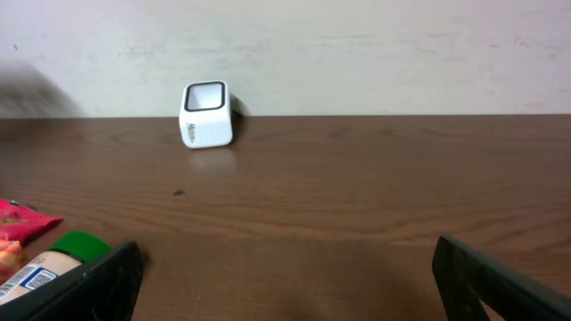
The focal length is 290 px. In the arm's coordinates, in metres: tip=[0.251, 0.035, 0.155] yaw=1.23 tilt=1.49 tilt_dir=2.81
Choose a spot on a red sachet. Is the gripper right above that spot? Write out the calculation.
Red sachet: at (24, 223)
Where the gripper would land: below the image
Offset right in the image ≈ -0.328 m
Offset up in the image ≈ 0.196 m
Image right, in the arm's axes = (cos(yaw), sin(yaw)) = (cos(1.23), sin(1.23)) = (0.334, 0.942)
Image up, in the arm's axes = (-sin(yaw), cos(yaw)) = (-0.942, 0.334)
Move = offset right × image right + offset up × image up = -0.328 × (0.334, 0.942) + 0.196 × (-0.942, 0.334) = (-0.294, -0.244) m
Goal = tip + move = (0.251, 0.035) + (-0.294, -0.244) = (-0.043, -0.209) m
Length of the move = √((-0.294)² + (-0.244)²) = 0.382 m
Lined up (within 0.02 m)? 0.382 ≥ 0.02, so no
